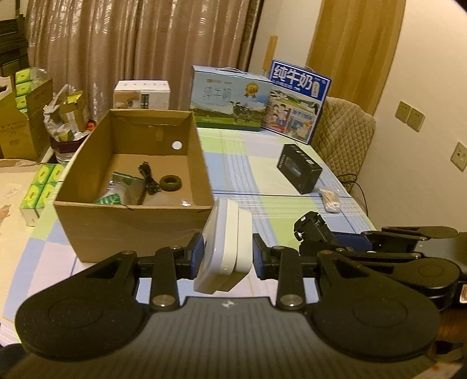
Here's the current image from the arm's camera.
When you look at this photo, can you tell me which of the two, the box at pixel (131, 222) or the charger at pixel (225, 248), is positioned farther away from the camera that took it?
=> The box.
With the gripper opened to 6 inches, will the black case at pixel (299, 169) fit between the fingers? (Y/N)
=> Y.
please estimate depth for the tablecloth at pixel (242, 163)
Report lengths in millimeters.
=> 608 millimeters.
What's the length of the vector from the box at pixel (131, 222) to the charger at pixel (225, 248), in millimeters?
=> 165 millimeters.
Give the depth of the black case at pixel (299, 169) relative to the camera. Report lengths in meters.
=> 0.540 meters.
